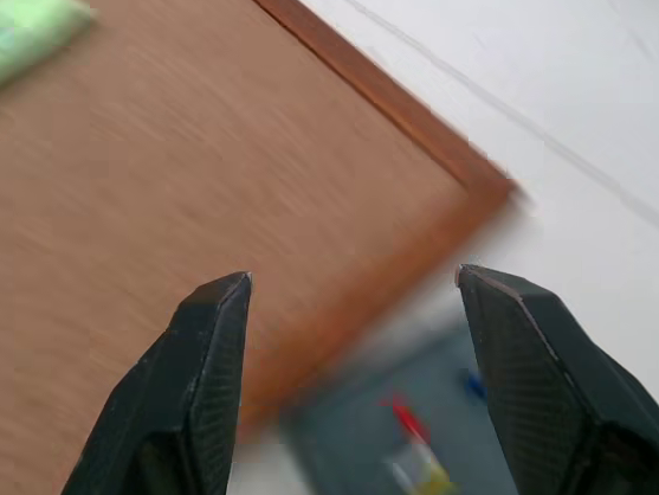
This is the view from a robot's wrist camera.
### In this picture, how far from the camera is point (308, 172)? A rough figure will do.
Around 18cm.

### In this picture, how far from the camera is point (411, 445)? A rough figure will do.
Around 14cm.

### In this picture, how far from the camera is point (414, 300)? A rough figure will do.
Around 17cm.

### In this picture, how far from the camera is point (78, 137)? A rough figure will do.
Around 17cm.

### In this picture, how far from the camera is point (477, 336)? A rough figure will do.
Around 10cm.

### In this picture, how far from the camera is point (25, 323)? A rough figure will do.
Around 14cm.

